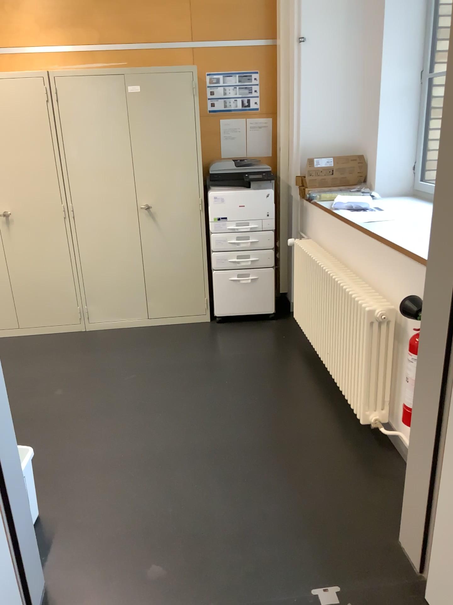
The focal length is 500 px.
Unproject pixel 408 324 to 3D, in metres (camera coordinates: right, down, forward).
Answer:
(0.73, 0.11, 2.01)

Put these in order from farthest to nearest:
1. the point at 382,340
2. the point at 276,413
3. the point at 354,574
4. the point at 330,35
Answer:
the point at 330,35 → the point at 276,413 → the point at 382,340 → the point at 354,574

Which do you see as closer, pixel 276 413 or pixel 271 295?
pixel 276 413

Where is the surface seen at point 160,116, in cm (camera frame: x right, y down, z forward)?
(-46, -127, 356)

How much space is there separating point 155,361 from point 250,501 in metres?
1.49

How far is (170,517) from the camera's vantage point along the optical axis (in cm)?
203

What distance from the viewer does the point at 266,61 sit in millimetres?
3980

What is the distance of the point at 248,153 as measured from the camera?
4.18m

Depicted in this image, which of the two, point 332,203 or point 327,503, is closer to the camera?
point 327,503

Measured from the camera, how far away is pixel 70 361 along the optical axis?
346 centimetres

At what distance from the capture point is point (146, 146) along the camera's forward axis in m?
3.61

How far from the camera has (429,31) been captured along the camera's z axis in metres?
3.40

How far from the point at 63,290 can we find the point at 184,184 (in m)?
1.24

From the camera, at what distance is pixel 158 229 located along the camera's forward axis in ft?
12.5

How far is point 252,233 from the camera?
12.6ft

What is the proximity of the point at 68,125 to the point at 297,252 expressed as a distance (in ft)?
5.98

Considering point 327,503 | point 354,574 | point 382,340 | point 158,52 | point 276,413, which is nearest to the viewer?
point 354,574

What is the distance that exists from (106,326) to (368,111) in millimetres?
2605

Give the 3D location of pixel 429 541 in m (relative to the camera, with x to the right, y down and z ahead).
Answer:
(0.64, 0.76, 1.57)

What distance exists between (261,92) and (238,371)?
226cm

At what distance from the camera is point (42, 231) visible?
147 inches

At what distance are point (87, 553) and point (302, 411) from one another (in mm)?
1324

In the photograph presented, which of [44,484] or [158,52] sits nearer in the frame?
[44,484]
